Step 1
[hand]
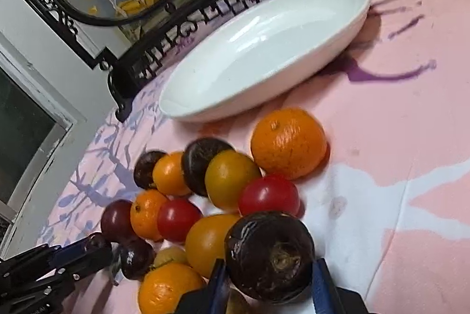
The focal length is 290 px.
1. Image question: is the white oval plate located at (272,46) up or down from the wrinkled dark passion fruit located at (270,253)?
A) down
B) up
B) up
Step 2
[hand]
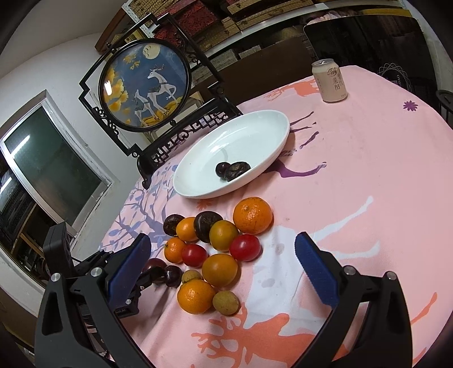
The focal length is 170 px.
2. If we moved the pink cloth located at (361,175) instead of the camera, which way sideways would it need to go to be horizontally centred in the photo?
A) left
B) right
A) left
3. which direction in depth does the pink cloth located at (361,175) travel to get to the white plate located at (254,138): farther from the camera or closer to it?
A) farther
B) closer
A) farther
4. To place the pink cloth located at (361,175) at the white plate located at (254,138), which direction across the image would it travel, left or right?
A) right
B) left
B) left
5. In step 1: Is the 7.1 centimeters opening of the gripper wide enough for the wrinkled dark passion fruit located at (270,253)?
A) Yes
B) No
A) Yes
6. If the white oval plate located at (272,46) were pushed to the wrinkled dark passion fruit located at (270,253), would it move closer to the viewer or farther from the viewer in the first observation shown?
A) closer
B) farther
A) closer
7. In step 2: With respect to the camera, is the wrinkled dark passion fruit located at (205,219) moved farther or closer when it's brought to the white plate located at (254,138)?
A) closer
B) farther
B) farther
